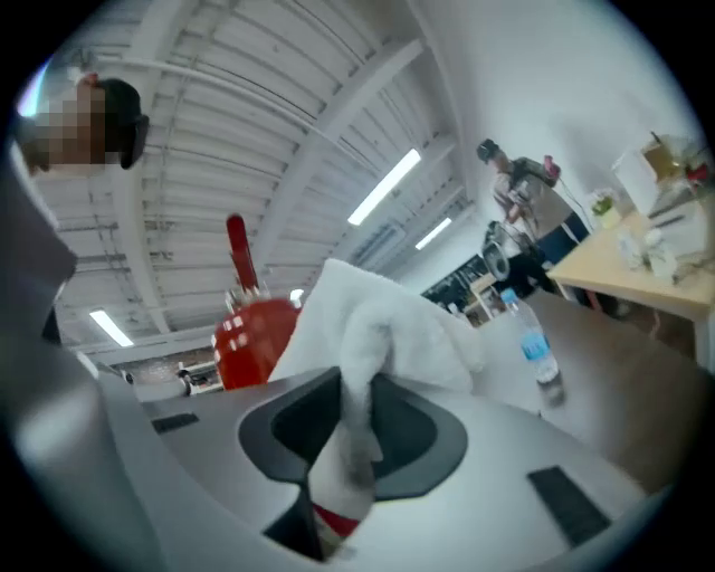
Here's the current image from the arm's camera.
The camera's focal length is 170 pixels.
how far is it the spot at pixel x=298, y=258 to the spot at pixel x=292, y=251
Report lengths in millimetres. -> My estimate is 302mm.
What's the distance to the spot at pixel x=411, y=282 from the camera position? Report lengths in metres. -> It's about 5.503m away.
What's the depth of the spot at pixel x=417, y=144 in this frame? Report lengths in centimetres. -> About 223.5cm.
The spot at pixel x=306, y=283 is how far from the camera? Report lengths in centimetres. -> 436.7cm or so.
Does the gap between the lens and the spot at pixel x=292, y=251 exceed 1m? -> Yes
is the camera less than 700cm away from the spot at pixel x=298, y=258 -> Yes
